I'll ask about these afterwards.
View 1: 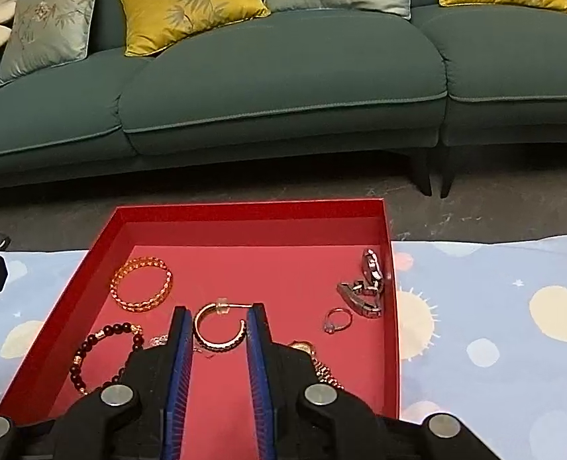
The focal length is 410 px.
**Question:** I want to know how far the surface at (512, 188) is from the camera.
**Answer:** About 952 millimetres from the camera.

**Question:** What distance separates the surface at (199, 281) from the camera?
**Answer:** 341 millimetres from the camera.

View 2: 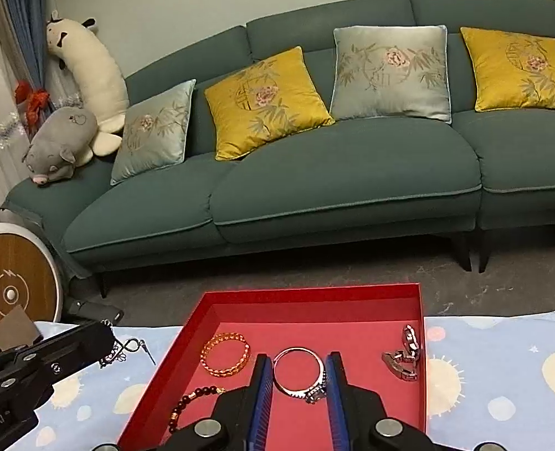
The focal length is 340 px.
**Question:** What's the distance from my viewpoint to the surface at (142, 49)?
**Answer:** Close to 1565 millimetres.

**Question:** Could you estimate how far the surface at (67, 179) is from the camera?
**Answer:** 1244 millimetres.

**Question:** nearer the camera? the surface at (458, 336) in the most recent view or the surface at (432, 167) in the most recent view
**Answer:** The surface at (458, 336) in the most recent view, by the look of it.

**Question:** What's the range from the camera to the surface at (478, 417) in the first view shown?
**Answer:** Somewhere near 217 millimetres.

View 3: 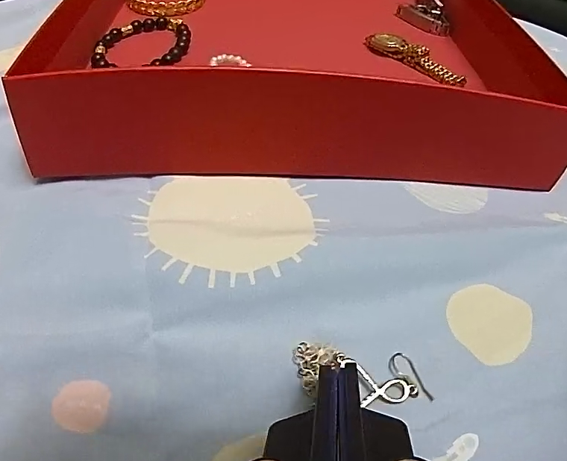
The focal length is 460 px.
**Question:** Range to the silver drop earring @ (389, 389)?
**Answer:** About 132 millimetres.

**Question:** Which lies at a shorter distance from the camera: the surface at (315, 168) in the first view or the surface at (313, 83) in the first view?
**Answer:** That's the surface at (313, 83) in the first view.

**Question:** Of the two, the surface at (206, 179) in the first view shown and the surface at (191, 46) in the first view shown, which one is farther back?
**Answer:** That's the surface at (206, 179) in the first view shown.

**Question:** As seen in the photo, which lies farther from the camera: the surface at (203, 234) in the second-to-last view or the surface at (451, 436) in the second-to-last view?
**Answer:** The surface at (203, 234) in the second-to-last view is the more distant one.

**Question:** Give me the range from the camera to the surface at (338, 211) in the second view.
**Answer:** Close to 809 millimetres.

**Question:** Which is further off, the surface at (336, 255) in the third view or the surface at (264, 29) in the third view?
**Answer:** The surface at (264, 29) in the third view, by depth.

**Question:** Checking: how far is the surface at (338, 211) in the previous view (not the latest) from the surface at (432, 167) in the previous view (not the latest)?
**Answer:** My estimate is 252 millimetres.

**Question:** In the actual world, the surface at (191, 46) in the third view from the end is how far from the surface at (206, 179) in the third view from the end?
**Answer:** They're about 398 millimetres apart.

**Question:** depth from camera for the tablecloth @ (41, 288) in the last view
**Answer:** 143 millimetres, roughly.

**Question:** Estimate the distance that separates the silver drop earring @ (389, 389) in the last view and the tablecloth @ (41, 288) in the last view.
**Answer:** It's about 120 millimetres.

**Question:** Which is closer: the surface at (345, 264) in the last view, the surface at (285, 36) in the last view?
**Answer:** The surface at (345, 264) in the last view is nearer the lens.

